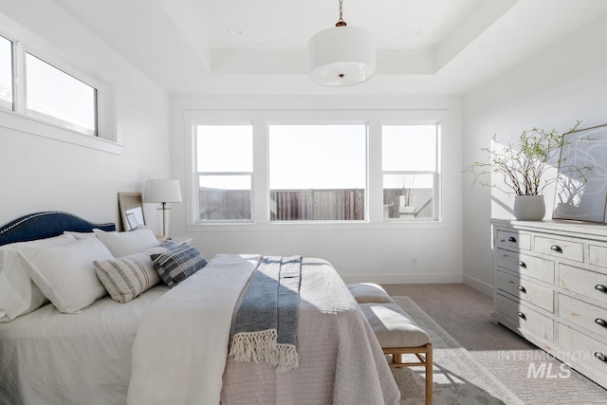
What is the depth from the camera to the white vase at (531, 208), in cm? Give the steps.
Edge pixels: (513, 208), (545, 208)
Actual span across the line of sight ~ 28.3 cm
Span in pixels = 545 - 513 = 32 px
Focal length ~ 310 px
Distance from the camera = focal length * actual span / span in pixels = 310 * 28.3 / 32 = 274.2 cm
